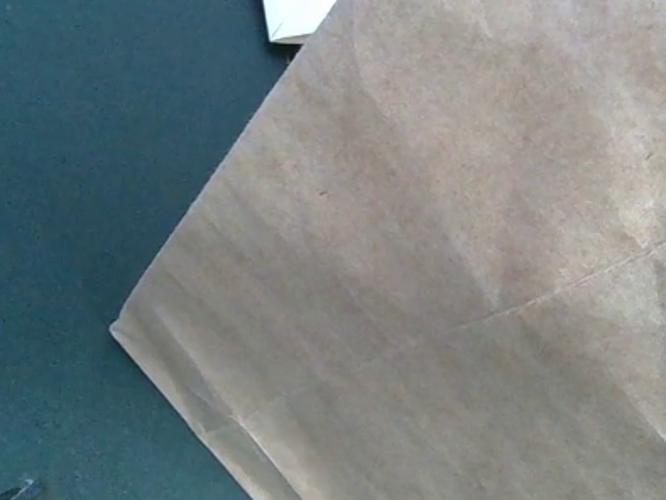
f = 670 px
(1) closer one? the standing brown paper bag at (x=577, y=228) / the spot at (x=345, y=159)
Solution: standing brown paper bag at (x=577, y=228)
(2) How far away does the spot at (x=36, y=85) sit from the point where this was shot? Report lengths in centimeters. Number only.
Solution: 31.8
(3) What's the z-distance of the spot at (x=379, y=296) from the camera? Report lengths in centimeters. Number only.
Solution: 14.6
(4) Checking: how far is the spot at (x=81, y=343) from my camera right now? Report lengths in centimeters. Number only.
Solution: 28.0
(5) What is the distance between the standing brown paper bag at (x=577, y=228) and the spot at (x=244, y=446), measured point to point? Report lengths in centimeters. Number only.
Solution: 18.5
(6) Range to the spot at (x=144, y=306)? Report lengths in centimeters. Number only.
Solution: 24.1
